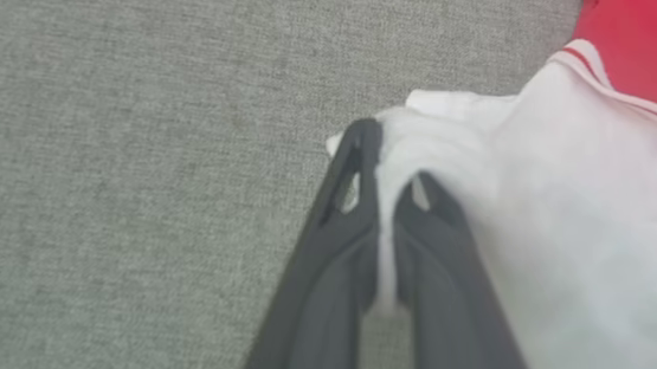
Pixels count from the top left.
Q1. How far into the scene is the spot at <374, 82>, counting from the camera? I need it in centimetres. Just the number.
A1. 18.5

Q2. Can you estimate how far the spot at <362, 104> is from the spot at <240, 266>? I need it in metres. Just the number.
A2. 0.060

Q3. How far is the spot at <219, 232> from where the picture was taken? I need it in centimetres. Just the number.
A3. 17.0

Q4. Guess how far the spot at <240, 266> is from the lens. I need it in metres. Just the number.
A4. 0.167

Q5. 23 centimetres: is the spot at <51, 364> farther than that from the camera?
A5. nope

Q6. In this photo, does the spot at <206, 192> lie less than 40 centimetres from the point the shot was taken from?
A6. yep

